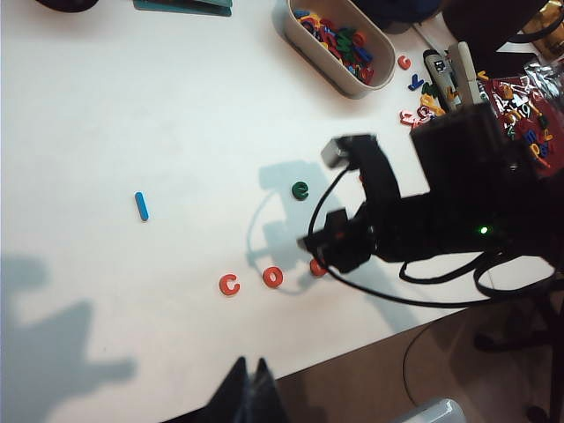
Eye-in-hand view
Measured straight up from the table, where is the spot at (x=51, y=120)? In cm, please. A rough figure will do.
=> Its height is 0 cm.
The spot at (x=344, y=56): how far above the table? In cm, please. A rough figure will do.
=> Its height is 2 cm.
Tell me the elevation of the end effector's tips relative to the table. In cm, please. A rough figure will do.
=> I'd estimate 35 cm.
